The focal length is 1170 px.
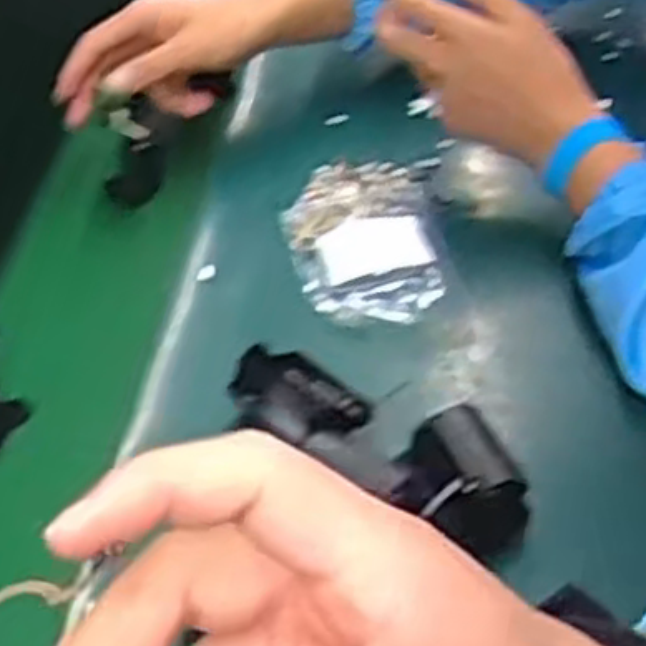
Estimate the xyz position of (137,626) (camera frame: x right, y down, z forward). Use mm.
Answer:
(-42, 68, 271)

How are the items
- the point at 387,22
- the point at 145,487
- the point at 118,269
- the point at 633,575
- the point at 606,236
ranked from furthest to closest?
the point at 118,269
the point at 387,22
the point at 606,236
the point at 633,575
the point at 145,487

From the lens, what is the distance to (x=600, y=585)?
590 mm

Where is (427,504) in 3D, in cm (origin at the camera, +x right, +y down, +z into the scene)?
(5.3, 9.2, 60.4)

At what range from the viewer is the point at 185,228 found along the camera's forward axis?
85.9 centimetres

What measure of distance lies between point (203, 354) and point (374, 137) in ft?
0.893

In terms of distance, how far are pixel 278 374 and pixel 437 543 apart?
1.335 ft

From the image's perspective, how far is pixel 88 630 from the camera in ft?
0.878

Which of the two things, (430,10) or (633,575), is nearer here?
(633,575)

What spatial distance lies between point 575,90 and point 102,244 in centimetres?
35.8

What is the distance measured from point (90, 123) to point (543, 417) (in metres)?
0.410

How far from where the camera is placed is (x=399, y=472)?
1.964 ft

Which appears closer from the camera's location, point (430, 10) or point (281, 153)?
point (430, 10)

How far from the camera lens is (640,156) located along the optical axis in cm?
70.9

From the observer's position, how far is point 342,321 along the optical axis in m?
0.729

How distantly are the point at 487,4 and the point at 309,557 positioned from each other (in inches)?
23.68

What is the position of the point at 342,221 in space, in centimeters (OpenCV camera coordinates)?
(1.4, -6.9, 79.2)

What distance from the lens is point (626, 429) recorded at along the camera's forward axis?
0.647m

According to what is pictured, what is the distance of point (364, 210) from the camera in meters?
0.802

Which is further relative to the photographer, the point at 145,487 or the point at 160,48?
the point at 160,48

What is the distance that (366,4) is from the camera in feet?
2.810

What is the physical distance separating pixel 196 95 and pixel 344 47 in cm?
12.3

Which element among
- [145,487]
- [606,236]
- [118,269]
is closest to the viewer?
[145,487]
